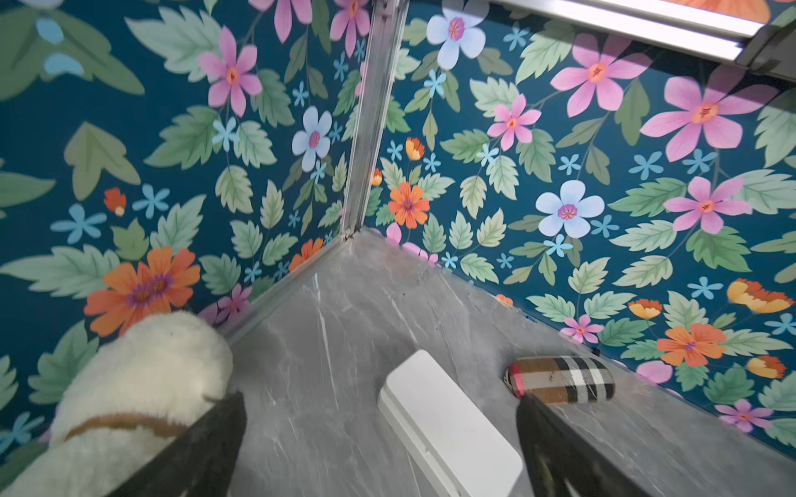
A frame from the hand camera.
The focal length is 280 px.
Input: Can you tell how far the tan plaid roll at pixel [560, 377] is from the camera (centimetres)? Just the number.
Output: 36.8
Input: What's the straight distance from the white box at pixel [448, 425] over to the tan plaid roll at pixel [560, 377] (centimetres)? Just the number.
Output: 19.3
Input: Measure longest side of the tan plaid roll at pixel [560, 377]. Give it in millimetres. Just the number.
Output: 157
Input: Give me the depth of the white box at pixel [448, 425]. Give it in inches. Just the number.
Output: 10.9
